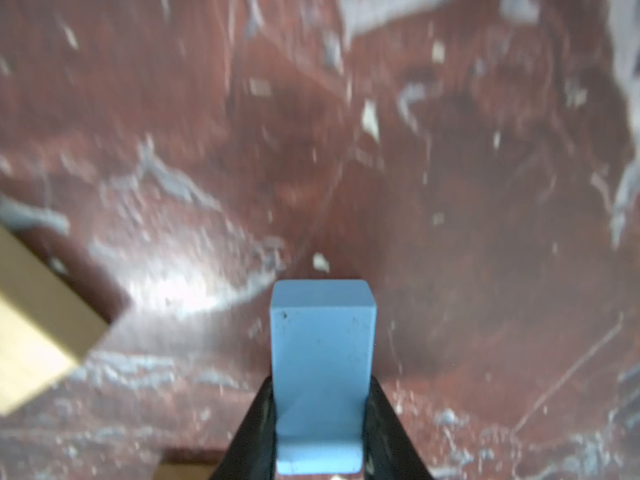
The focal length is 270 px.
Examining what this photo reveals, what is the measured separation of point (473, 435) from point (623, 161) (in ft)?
0.365

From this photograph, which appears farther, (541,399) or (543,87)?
(541,399)

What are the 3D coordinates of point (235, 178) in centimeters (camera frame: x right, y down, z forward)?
(-2.3, -1.6, 7.3)

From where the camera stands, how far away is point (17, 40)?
59 millimetres

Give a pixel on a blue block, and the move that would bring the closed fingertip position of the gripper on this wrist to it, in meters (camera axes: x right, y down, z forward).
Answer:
(322,345), offset (0.001, -0.022, -0.021)

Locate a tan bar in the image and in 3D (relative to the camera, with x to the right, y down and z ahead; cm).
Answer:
[3,315], at (-7.6, 1.7, 6.4)

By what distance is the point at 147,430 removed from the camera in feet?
0.328

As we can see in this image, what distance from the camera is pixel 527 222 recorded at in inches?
3.38

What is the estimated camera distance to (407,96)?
70 mm

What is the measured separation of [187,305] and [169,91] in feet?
0.186

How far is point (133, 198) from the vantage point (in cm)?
7.2

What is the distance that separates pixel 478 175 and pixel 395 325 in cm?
5.2

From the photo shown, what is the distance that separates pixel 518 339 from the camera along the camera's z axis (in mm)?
102

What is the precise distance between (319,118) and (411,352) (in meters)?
0.081

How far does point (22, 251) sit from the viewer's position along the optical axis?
0.071 meters

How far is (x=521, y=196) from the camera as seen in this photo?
0.271ft

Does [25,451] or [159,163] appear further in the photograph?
[25,451]

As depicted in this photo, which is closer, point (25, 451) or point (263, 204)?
point (263, 204)

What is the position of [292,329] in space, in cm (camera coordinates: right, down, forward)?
(-0.8, 2.3, 7.3)
